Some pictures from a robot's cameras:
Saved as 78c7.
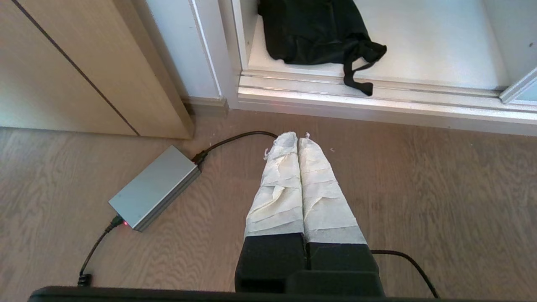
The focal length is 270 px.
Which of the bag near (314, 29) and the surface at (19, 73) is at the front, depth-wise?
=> The surface at (19, 73) is nearer the lens.
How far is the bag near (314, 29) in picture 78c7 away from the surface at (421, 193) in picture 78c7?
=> roughly 56.3 cm
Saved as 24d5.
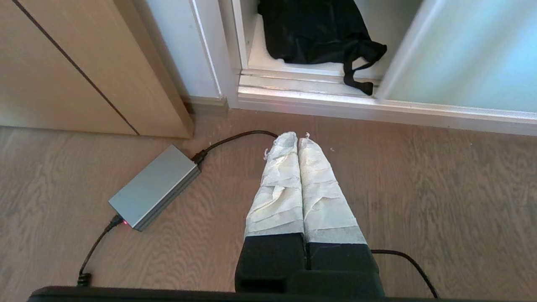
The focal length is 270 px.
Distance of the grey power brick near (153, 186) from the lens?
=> It's roughly 70.4 cm from the lens.
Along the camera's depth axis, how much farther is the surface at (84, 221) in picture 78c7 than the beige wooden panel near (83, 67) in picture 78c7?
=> Estimated 19.7 cm.
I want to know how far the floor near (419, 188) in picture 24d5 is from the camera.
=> 75.2 cm from the camera.
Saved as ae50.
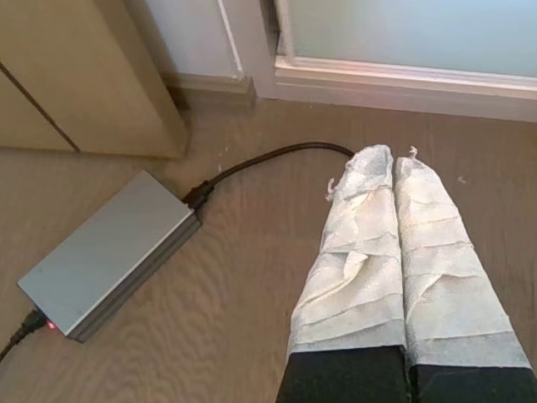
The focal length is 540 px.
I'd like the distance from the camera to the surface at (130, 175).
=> 85.2 cm or so.
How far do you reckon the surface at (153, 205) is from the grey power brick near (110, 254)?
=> roughly 8.4 cm
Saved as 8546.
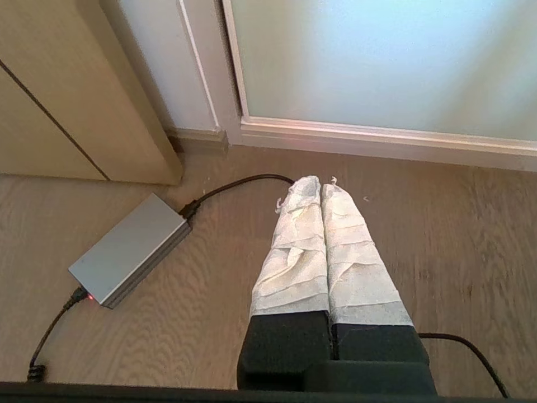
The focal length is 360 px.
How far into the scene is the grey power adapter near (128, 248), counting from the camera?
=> Approximately 71.6 cm.
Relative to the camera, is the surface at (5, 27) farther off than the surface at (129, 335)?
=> No.
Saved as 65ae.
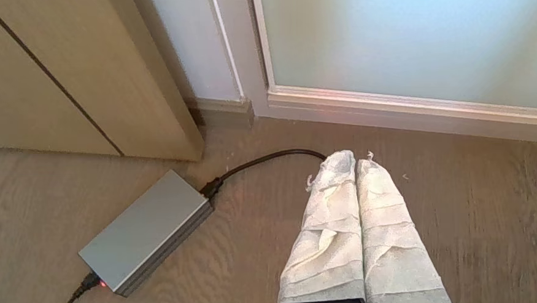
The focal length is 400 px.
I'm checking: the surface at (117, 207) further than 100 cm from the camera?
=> No.
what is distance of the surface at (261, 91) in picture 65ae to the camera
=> Depth: 81.3 cm.
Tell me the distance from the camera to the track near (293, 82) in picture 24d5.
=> 82.2 cm or so.
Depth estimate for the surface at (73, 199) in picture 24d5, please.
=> Roughly 75.6 cm from the viewpoint.
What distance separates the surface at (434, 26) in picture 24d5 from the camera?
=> It's roughly 54.6 cm from the lens.
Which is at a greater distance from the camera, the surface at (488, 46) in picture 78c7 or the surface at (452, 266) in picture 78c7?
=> The surface at (488, 46) in picture 78c7 is more distant.
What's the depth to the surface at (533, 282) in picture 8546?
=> 69.9 cm, roughly.
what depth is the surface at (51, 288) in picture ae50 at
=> Looks like 73.1 cm.
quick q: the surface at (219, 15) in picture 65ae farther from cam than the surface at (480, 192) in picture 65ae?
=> No.
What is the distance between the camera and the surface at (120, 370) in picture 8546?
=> The surface at (120, 370) in picture 8546 sits about 67.0 cm away.
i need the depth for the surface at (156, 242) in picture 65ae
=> I'd say 71.3 cm.
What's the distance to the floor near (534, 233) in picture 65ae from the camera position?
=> Roughly 68.8 cm from the viewpoint.
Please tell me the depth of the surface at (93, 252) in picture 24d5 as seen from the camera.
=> The surface at (93, 252) in picture 24d5 sits about 69.2 cm away.
